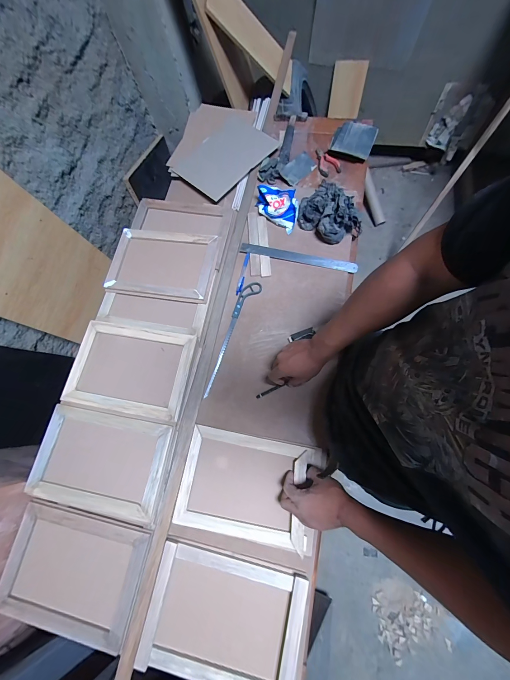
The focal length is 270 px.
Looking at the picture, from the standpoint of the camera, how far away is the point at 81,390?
65.3 centimetres

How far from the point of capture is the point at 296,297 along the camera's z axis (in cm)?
71.1

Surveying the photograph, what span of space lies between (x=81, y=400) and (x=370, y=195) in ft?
6.006

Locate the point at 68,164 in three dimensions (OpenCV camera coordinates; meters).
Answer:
(-0.583, -0.547, 0.834)

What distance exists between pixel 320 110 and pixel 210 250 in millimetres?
1330

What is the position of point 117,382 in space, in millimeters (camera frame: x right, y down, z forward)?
(-338, 105, 657)

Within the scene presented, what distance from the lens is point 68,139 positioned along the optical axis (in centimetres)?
82.4

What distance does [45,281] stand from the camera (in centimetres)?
78.7

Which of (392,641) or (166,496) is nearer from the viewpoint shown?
(166,496)

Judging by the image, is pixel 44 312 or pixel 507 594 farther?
pixel 44 312

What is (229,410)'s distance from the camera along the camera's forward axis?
0.644 meters

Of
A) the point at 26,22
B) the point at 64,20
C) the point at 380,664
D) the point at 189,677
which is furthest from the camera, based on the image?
the point at 380,664

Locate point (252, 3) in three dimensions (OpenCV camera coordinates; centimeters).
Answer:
(-1.0, -169.1, 134.4)

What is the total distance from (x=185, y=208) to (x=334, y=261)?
1.555 feet

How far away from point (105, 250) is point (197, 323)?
2.098ft

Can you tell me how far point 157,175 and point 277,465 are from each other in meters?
1.333

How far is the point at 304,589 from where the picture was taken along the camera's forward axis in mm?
513

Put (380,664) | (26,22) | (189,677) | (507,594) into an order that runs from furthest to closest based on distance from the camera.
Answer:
(380,664), (26,22), (189,677), (507,594)

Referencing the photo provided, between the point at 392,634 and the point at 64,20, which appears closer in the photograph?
the point at 64,20

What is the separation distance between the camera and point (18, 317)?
724 mm

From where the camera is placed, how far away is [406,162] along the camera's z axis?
1.724 m

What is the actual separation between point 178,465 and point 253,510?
0.640ft

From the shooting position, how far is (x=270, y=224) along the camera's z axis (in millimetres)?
786
